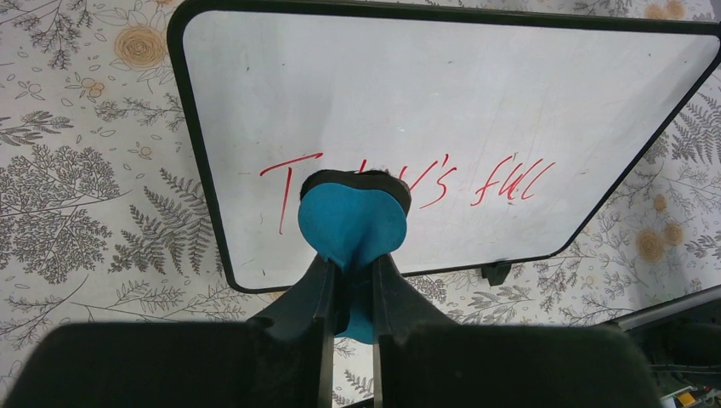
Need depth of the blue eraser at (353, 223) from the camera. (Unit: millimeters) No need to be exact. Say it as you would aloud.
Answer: one hundred sixteen millimetres
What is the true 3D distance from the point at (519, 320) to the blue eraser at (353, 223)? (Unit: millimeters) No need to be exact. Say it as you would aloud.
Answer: three hundred nine millimetres
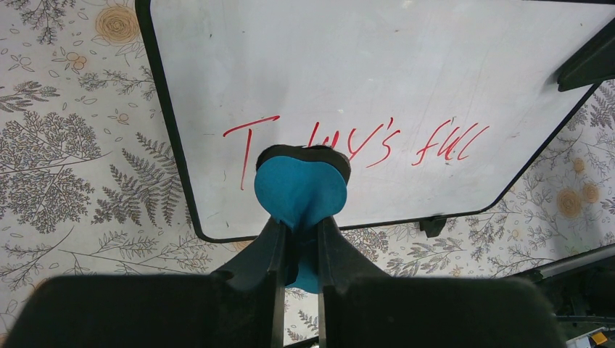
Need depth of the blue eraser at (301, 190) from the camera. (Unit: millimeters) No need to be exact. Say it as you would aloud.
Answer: one hundred seventeen millimetres
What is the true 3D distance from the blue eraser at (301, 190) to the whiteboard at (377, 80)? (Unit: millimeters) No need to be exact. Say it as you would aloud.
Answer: one hundred one millimetres
